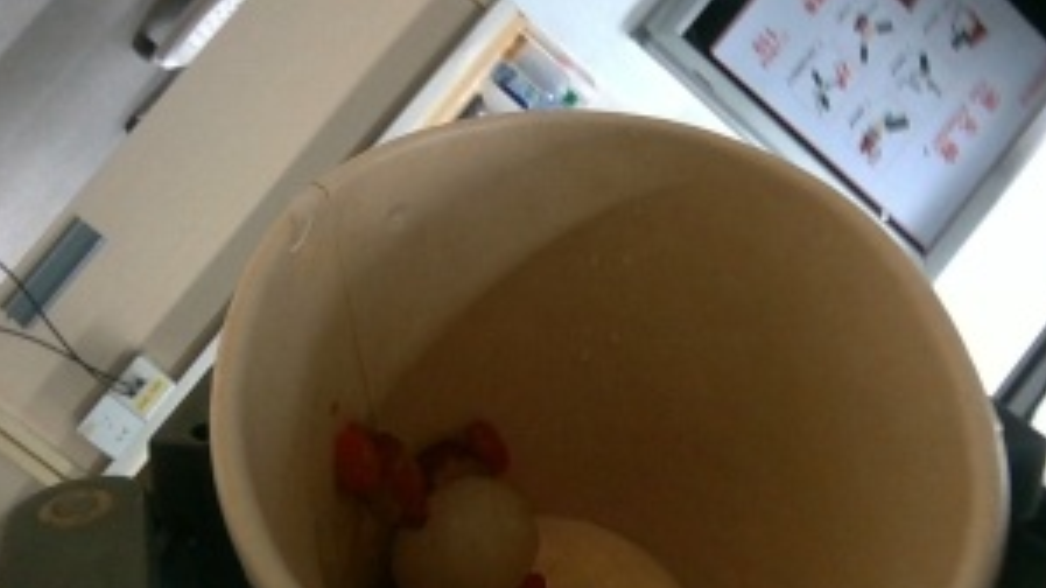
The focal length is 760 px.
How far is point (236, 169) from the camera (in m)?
1.39
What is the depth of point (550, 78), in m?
1.50
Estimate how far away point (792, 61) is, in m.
1.44
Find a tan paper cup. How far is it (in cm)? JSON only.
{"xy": [575, 278], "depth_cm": 11.7}
